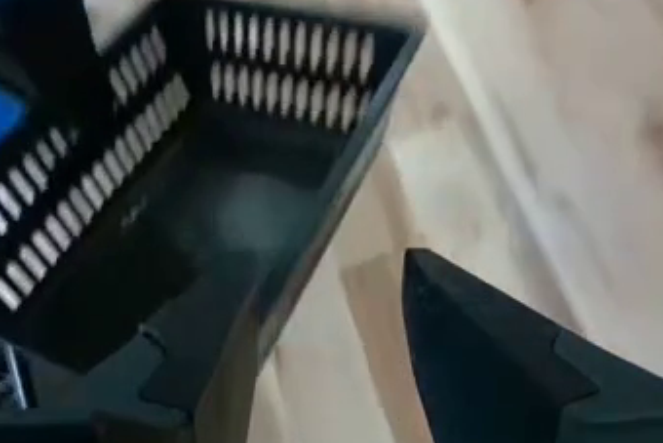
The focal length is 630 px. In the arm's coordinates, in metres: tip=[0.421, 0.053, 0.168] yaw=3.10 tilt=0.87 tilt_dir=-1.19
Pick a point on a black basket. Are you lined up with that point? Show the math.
Black basket: pixel (116, 205)
Where the gripper would land if lowered vertically: (494, 379)
Offset right in the image ≈ -0.096 m
Offset up in the image ≈ 0.049 m
Image right, in the arm's axes = (cos(yaw), sin(yaw)) = (cos(3.10), sin(3.10)) = (-0.999, 0.042)
Image up, in the arm's axes = (-sin(yaw), cos(yaw)) = (-0.042, -0.999)
Move = offset right × image right + offset up × image up = -0.096 × (-0.999, 0.042) + 0.049 × (-0.042, -0.999) = (0.094, -0.053) m
Target = tip + move = (0.421, 0.053) + (0.094, -0.053) = (0.515, 0.000) m
Distance to move = √(0.094² + (-0.053)²) = 0.108 m
Lined up (within 0.02 m)? 0.108 ≥ 0.02, so no
